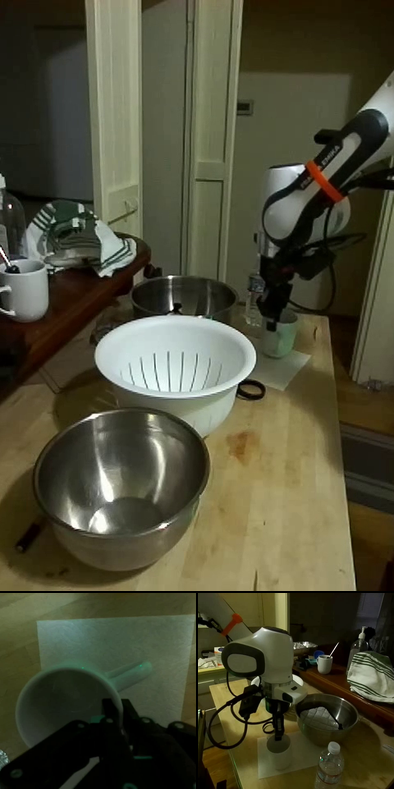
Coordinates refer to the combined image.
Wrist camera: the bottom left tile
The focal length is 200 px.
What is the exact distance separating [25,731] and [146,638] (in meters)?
0.164

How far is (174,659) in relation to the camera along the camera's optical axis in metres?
0.243

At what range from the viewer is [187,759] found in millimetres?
89

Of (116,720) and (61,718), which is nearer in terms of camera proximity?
(116,720)

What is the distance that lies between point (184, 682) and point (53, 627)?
169 mm

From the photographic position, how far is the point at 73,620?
22.3 cm

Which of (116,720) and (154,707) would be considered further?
(154,707)

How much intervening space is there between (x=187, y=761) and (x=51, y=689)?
0.139 metres

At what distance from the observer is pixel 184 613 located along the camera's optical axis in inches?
9.00

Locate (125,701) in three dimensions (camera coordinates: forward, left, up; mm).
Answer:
(164, -22, -8)

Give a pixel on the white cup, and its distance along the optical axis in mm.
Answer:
(66, 707), 206 mm

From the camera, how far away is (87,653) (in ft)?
0.771

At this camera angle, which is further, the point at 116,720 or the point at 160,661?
the point at 160,661

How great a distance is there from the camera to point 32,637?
226 mm

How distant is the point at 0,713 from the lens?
0.829 ft

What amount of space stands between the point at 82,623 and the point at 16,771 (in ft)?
0.595

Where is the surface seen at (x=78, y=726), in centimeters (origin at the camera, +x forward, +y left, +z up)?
(11.7, 1.2, -2.1)

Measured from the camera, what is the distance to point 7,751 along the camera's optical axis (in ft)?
0.891
